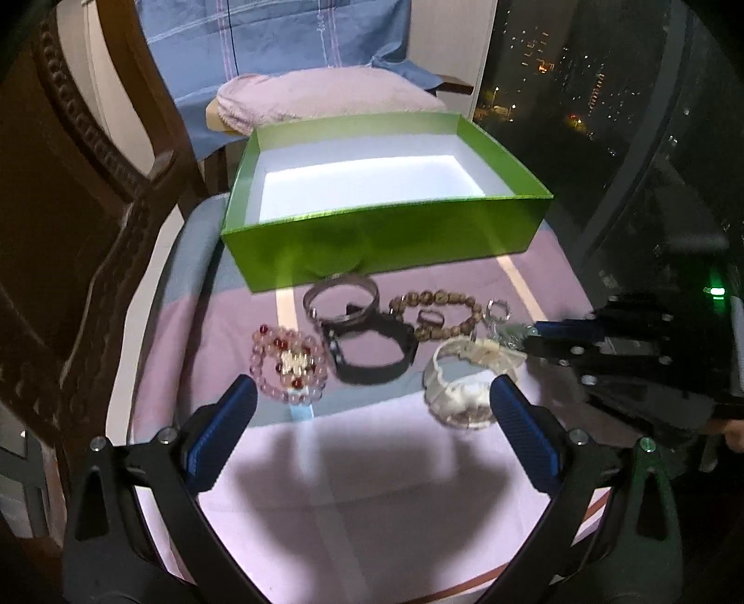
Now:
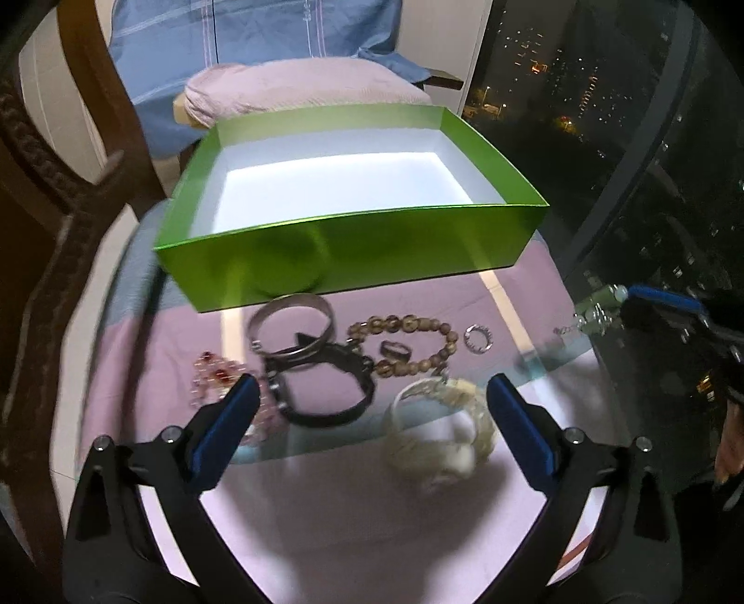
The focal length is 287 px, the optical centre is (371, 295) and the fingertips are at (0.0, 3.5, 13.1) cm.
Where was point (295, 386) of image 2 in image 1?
[347, 348]
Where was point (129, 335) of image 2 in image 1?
[188, 312]
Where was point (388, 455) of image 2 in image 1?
[428, 404]
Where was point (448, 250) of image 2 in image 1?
[469, 237]
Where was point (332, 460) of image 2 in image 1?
[379, 412]
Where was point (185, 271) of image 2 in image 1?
[244, 254]
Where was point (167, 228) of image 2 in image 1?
[229, 217]
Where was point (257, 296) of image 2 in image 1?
[307, 277]
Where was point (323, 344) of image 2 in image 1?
[371, 312]
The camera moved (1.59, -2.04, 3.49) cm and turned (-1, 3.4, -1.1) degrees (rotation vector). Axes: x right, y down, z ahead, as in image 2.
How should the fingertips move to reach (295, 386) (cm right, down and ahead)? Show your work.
In image 1: (347, 348)
Lens distortion: too large to triangulate
Depth ≈ 16.6 cm
Right of the camera ≈ -4.7 cm
Down from the camera ≈ 5.6 cm
Offset = (right, down, depth) - fingertips = (-4.7, 5.6, 16.6) - (0.0, 3.5, 13.1) = (-4.7, 2.1, 3.5) cm
Would closing now pinch that exact spot? no
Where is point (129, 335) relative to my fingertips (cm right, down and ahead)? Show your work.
In image 1: (188, 312)
Lens distortion: too large to triangulate
Depth ≈ 14.5 cm
Right of the camera ≈ -16.9 cm
Down from the camera ≈ 2.8 cm
Offset = (right, down, depth) - fingertips = (-16.9, 2.8, 14.5) - (0.0, 3.5, 13.1) = (-16.9, -0.7, 1.4) cm
Would closing now pinch that exact spot? no
